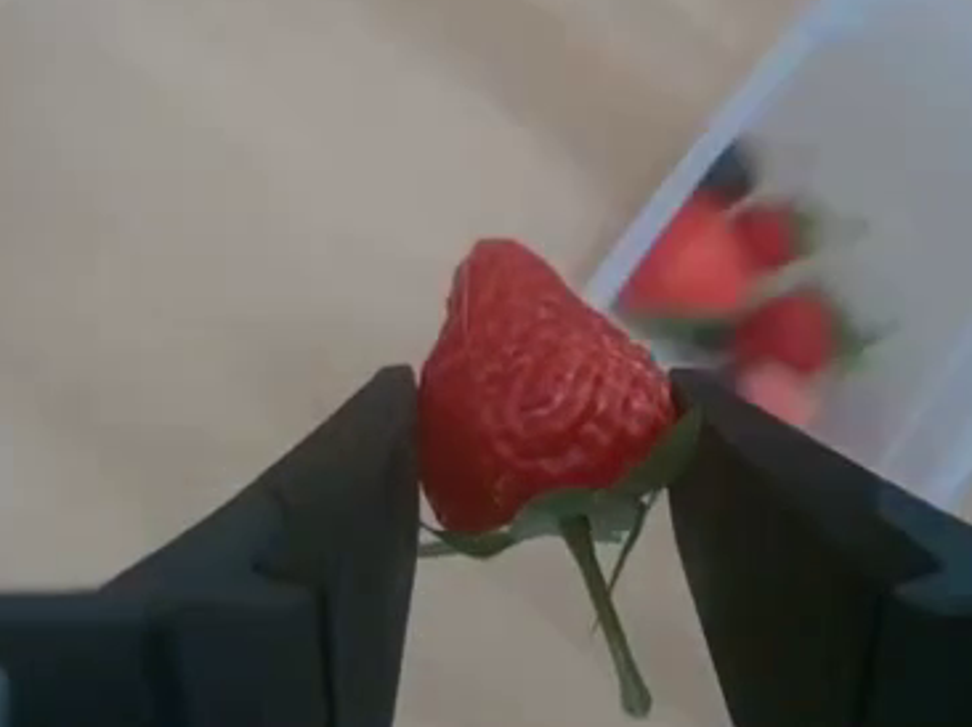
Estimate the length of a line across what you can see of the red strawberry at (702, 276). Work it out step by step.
Physical size ≈ 4.0 cm
Opposite edges: (657, 244), (741, 304)
Size in the image = √((741 − 657)² + (304 − 244)²) = 103 px
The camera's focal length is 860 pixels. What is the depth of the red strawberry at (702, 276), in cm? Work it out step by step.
Depth = focal length × physical size / size in the image = 860 × 4.0 / 103 = 33.4 cm
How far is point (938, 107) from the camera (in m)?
0.364
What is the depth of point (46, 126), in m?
0.312
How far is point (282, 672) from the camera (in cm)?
4.6
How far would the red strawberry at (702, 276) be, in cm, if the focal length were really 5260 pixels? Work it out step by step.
Depth = focal length × physical size / size in the image = 5260 × 4.0 / 103 = 204.3 cm
